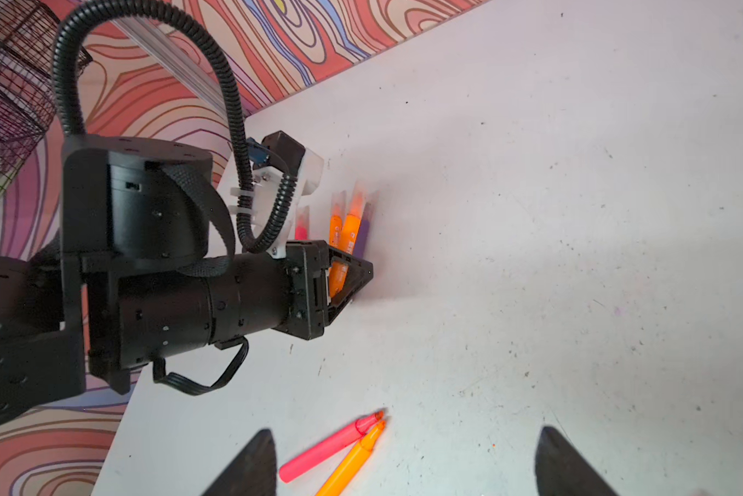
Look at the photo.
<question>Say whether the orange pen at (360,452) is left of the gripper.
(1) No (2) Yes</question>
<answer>(2) Yes</answer>
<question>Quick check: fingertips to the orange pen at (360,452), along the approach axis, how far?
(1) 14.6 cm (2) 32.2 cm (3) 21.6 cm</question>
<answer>(1) 14.6 cm</answer>
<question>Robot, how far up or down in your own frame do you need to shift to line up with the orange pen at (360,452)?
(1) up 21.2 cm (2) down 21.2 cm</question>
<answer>(2) down 21.2 cm</answer>
